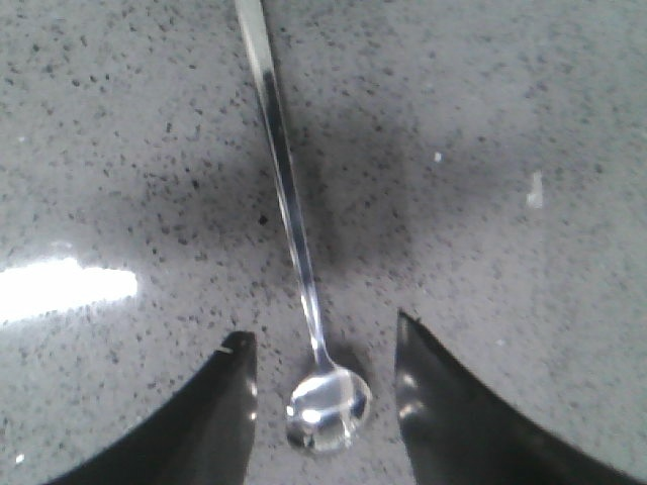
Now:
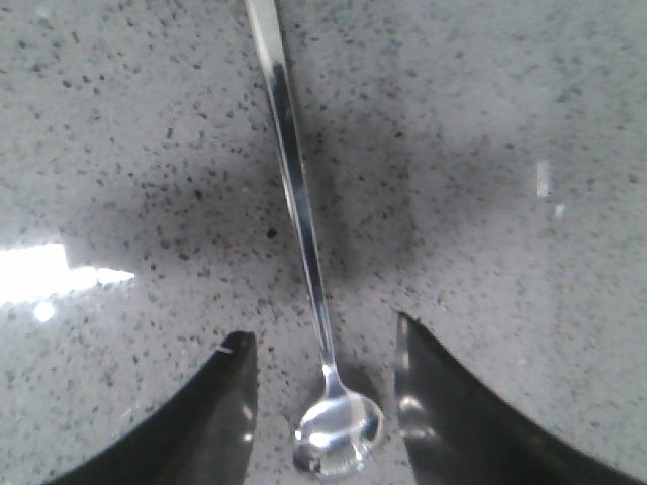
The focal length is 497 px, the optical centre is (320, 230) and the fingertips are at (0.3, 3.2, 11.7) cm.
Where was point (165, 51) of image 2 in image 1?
[163, 52]
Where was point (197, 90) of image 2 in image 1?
[193, 88]
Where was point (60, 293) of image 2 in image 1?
[70, 276]
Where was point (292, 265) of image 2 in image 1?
[282, 250]
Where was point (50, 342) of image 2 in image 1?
[60, 320]
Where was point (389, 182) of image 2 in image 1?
[371, 172]
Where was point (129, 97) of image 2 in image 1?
[132, 95]
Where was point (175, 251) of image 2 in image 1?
[175, 236]
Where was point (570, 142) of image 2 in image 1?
[539, 136]
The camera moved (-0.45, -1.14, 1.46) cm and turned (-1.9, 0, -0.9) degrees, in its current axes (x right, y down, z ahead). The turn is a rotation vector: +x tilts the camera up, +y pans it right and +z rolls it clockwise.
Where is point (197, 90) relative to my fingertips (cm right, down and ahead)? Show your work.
In image 1: (193, 88)
Lens distortion: small
Without the rotation = (193, 88) rotated by (1.9, 0, 0.9) degrees = (194, 68)
Parallax in y = 68 - 90 = -22 px
Pixels from centre = 68 - 230 = -162 px
Depth = (focal length * move down - pixels from centre * move ahead) / parallax = (497 * (-1.14) - (-162) * 1.46) / (-22) = (-566.58 - (-236.52)) / (-22) = -330.06 / (-22) = 15.0 cm
Right of the camera = (x - centre x) * depth / focal length = (197 - 320) * 15.0 / 497 = -3.7 cm
Down from the camera = (y - centre y) * depth / focal length = (90 - 230) * 15.0 / 497 = -4.2 cm
From the fingertips = (right, down, depth) - fingertips = (-3.7, -4.2, 15.0) - (0.3, 3.2, 11.7) = (-4.0, -7.4, 3.3) cm
If I closed now, would that point be between the fingertips? no
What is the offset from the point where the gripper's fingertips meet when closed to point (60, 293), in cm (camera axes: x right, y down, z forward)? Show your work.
In image 1: (70, 276)
Lens distortion: small
Without the rotation = (70, 276) rotated by (1.9, 0, 0.9) degrees = (70, 256)
Parallax in y = 256 - 293 = -37 px
Pixels from centre = 256 - 230 = 26 px
Depth = (focal length * move down - pixels from centre * move ahead) / parallax = (497 * (-1.14) - 26 * 1.46) / (-37) = (-566.58 - 37.96) / (-37) = -604.54 / (-37) = 16.3 cm
Right of the camera = (x - centre x) * depth / focal length = (60 - 320) * 16.3 / 497 = -8.5 cm
Down from the camera = (y - centre y) * depth / focal length = (293 - 230) * 16.3 / 497 = 2.1 cm
From the fingertips = (right, down, depth) - fingertips = (-8.5, 2.1, 16.3) - (0.3, 3.2, 11.7) = (-8.8, -1.1, 4.6) cm
If I closed now, would that point be between the fingertips? no
